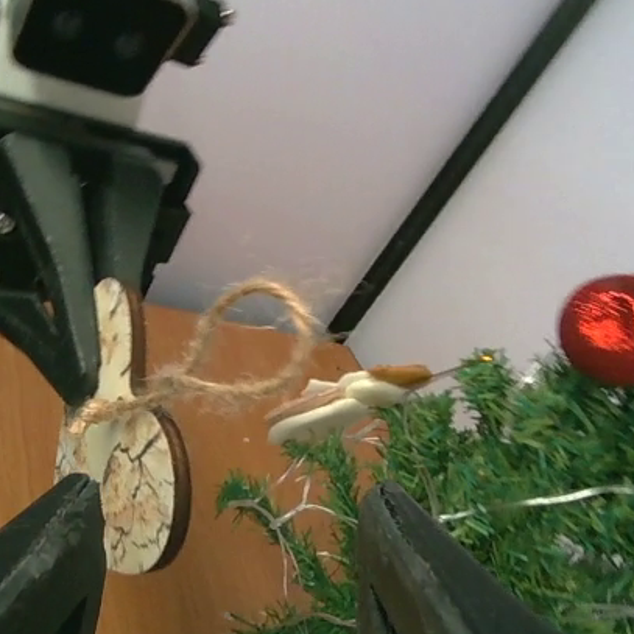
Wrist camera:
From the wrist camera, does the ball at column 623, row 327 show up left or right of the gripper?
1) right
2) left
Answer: 1
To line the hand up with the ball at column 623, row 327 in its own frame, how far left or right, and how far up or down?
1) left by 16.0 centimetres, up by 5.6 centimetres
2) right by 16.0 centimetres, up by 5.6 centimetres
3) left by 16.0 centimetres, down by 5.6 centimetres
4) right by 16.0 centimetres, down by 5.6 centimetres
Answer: 4
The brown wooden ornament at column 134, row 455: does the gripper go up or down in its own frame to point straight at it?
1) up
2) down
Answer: 2
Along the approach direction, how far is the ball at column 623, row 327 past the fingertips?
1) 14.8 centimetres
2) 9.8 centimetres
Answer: 1
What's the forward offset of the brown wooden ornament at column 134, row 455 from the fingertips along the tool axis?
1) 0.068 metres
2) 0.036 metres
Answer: 2
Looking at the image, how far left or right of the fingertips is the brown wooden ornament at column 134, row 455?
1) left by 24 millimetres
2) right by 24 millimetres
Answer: 1
